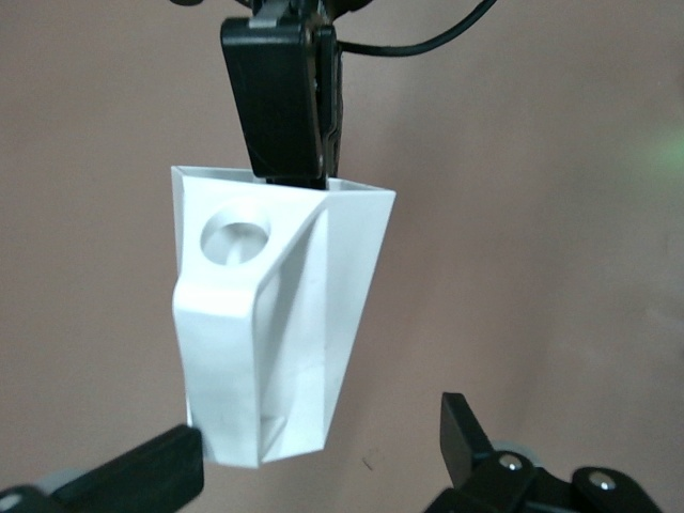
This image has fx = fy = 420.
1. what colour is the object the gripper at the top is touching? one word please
white
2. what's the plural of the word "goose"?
it's geese
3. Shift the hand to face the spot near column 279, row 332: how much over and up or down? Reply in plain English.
Correction is 0.7 in to the left and 1.2 in up.
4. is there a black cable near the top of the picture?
yes, a black cable curves off to the upper right.
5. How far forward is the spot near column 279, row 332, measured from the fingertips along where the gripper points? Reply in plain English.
Roughly 0.5 in ahead of the tips.
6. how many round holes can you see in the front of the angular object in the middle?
just one
